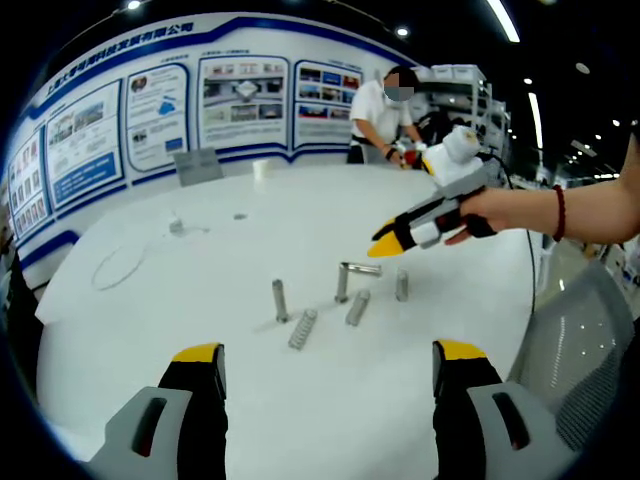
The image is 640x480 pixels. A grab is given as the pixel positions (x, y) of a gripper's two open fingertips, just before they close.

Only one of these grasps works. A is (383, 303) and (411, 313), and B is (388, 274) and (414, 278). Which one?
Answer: B

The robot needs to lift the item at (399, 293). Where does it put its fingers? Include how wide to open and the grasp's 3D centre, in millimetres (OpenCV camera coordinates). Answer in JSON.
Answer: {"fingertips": [[389, 282], [413, 286]], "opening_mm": 39, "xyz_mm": [115, 59, 302]}

